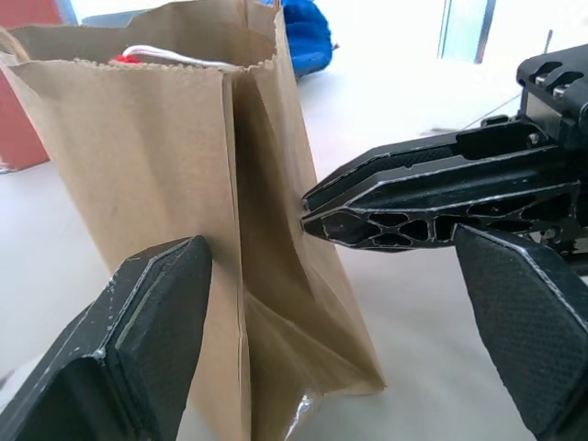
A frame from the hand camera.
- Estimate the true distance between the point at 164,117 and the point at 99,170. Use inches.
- around 1.6 in
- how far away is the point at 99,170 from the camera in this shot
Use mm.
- around 111 mm
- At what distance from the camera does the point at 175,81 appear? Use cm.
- around 7.8 cm
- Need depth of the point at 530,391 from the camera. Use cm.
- around 6.6 cm
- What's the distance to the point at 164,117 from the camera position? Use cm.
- around 8.4 cm
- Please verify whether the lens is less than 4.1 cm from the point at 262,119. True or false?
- false
